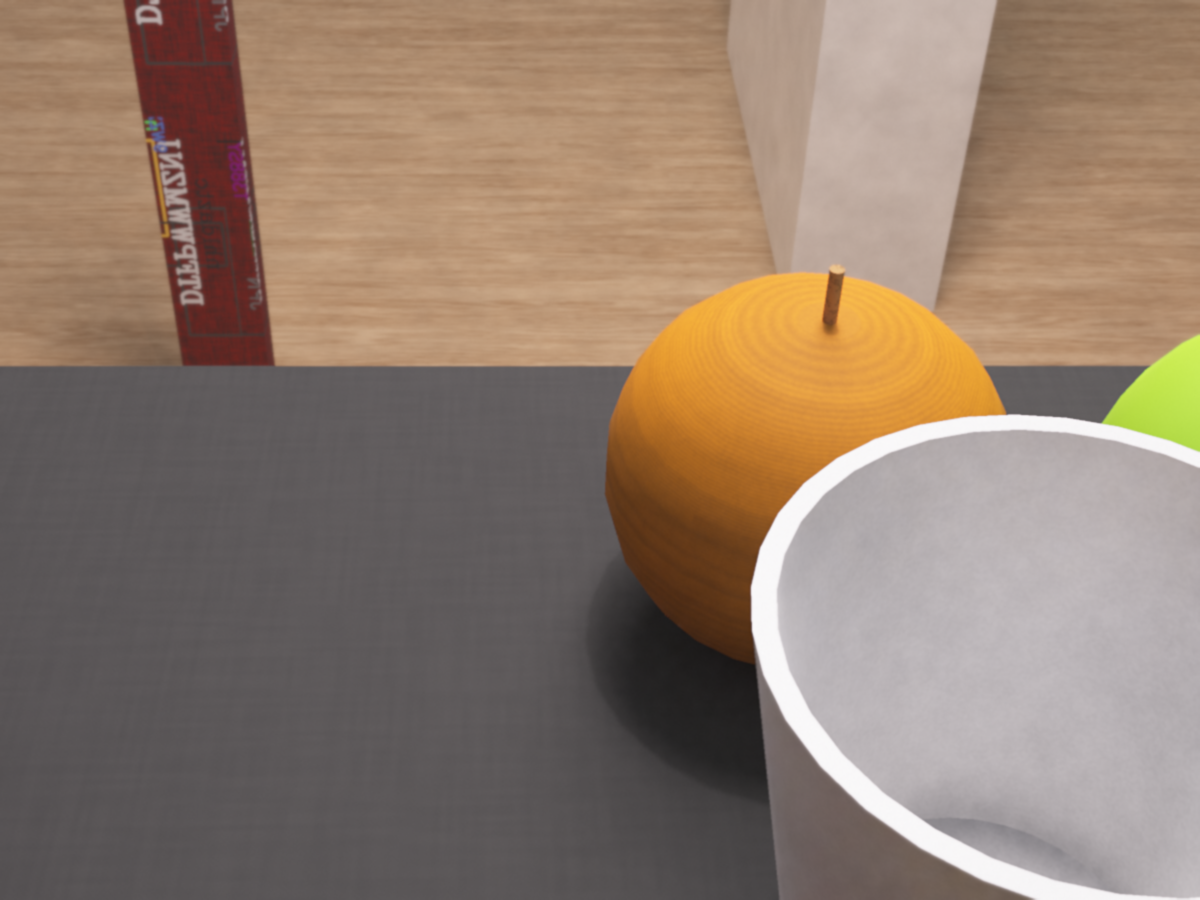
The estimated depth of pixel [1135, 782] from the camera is 25.4 cm.
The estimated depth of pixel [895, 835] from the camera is 18.2 cm.
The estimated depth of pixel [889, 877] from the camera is 18.9 cm.
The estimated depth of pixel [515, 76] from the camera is 212.6 cm.
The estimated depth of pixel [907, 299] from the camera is 28.7 cm.
